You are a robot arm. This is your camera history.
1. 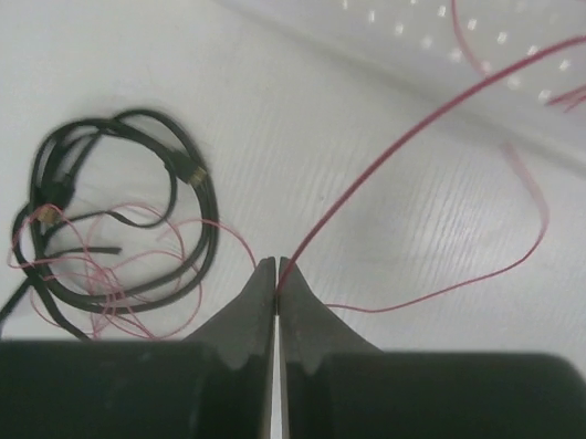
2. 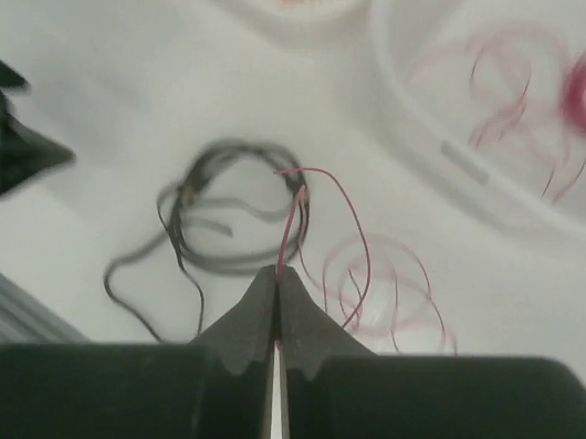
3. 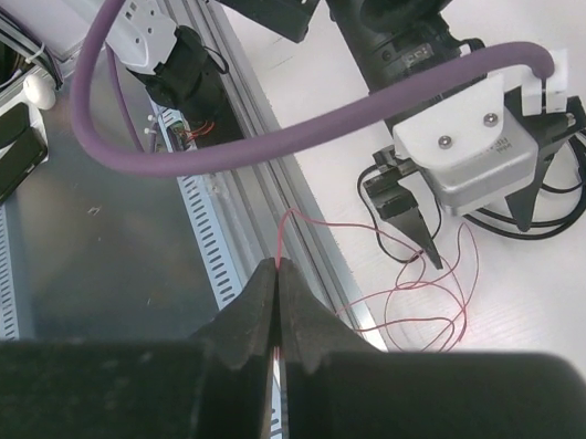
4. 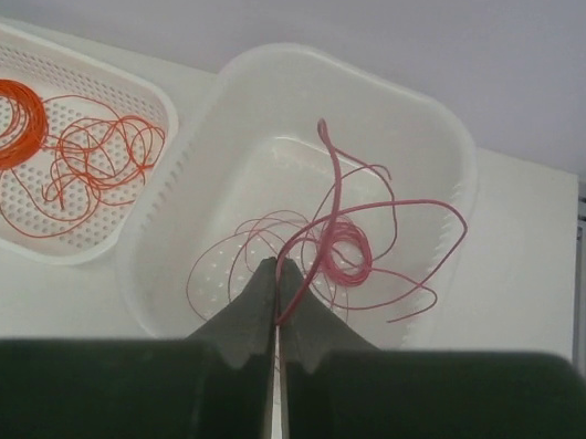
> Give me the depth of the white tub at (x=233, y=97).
47.0cm
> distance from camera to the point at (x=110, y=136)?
56.5cm
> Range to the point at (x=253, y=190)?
56.4cm
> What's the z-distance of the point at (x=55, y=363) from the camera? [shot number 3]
3.3cm
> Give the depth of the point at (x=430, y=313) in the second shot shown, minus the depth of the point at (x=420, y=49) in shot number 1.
18.1cm
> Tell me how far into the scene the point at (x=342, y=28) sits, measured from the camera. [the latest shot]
48.4cm
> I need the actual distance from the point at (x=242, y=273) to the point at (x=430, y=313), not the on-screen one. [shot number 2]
19.4cm
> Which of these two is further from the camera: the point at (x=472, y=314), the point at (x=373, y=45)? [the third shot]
The point at (x=472, y=314)
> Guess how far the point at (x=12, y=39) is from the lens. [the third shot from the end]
50.7cm
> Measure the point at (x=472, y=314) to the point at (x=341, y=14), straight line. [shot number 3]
31.4cm
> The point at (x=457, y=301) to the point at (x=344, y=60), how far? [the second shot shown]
28.2cm
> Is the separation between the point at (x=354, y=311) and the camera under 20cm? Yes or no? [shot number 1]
No
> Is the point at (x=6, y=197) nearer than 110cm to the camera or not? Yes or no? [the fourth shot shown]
Yes
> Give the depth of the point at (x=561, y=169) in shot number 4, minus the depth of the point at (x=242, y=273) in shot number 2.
17.8cm
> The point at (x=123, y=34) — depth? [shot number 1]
29.3cm
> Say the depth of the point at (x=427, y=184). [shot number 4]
50.0cm
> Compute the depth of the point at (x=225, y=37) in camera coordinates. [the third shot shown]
66.6cm
